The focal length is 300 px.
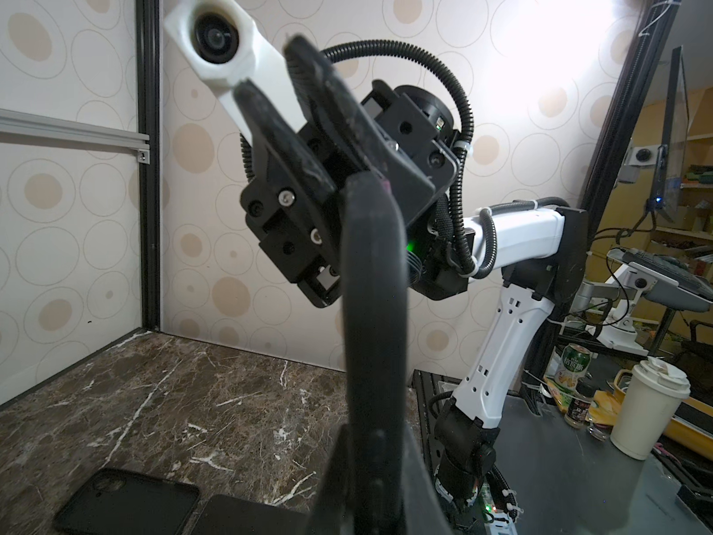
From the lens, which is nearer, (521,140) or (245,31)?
(245,31)

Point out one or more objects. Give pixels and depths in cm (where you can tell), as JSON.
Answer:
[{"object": "dark curved band", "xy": [374, 324]}, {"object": "table", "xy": [207, 410], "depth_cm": 57.4}]

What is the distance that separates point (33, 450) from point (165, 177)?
542 mm

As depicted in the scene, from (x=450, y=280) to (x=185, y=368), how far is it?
64.7 centimetres

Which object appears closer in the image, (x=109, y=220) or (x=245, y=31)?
(x=245, y=31)

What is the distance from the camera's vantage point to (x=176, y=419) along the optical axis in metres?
0.545

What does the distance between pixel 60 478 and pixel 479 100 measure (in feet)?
3.032

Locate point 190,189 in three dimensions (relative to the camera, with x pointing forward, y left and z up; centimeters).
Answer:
(75.8, 40.3, 17.9)

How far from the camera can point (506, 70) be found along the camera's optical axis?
61.0 cm

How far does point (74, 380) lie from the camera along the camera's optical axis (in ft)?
1.953

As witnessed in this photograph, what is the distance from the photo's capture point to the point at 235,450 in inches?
19.95

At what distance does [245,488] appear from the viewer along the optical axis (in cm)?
45.2

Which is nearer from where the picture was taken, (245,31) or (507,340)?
(245,31)

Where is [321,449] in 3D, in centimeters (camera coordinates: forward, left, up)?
(53.2, 6.0, -29.9)

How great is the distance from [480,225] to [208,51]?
0.258 metres

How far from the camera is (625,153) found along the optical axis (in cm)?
59.4

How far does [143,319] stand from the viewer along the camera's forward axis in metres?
0.829

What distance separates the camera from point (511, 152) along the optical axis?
0.646m
